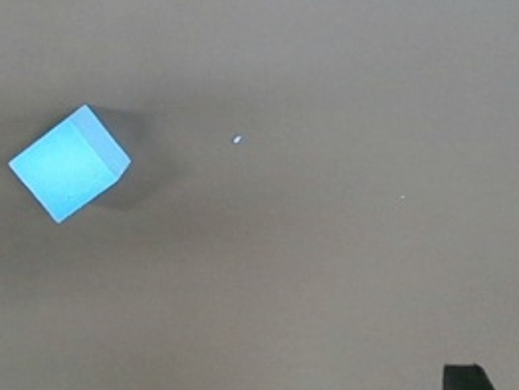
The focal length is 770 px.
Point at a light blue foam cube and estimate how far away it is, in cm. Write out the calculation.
Pixel: (76, 159)
Opposite edges: (33, 194), (109, 136)
Span in pixels = √((109 - 33)² + (194 - 136)²) = 96 px
Physical span ≈ 7.2 cm
Depth = focal length · physical span / span in pixels = 770 · 7.2 / 96 = 57.8 cm
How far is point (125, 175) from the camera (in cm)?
64.1
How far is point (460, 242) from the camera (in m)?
0.65
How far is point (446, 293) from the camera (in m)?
0.66
